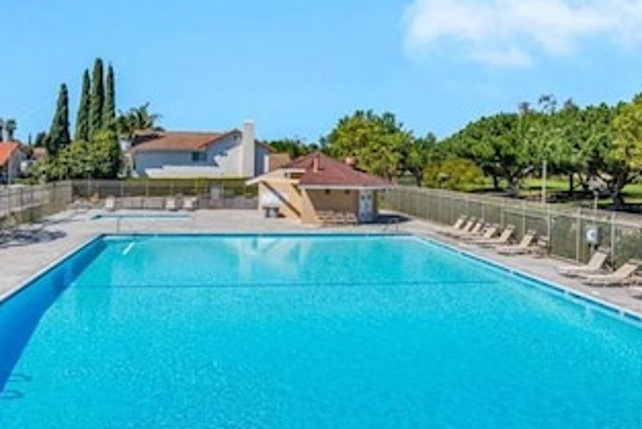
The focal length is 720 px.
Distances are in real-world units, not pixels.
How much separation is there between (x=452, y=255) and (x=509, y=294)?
6.45m

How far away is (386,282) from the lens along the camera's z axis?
18057mm

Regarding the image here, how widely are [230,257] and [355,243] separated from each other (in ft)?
18.1

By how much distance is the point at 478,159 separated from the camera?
55.0m

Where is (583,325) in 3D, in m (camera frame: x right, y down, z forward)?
(4.68, 2.00, 13.15)

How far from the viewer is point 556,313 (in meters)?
14.3

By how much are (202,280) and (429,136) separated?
53289 millimetres

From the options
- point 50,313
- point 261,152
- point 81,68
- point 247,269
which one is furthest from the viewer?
point 81,68

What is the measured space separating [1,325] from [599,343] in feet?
32.9

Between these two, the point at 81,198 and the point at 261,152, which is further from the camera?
the point at 261,152

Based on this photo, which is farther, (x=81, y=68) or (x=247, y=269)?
(x=81, y=68)

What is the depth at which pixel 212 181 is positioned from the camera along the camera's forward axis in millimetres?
46437

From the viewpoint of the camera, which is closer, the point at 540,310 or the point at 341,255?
the point at 540,310

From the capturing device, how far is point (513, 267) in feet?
61.8

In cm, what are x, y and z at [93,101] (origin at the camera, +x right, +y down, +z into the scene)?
(-2062, -1015, 6468)

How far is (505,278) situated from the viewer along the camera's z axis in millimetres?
18467

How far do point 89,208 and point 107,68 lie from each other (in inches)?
1143

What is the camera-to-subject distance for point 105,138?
165ft

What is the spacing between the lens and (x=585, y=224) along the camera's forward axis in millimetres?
18802

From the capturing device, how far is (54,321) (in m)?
13.0

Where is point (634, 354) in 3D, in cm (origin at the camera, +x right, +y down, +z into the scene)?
(478, 215, 1124)

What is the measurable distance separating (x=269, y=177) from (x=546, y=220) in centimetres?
1565

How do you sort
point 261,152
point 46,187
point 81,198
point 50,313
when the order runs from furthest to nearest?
point 261,152 → point 81,198 → point 46,187 → point 50,313
